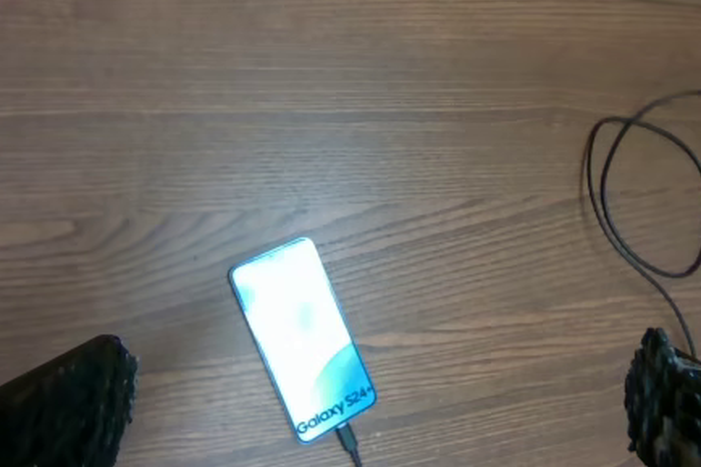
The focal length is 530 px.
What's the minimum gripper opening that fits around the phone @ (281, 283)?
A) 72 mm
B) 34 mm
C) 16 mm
A
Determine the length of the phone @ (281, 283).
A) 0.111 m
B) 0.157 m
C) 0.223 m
B
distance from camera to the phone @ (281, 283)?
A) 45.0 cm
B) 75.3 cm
A
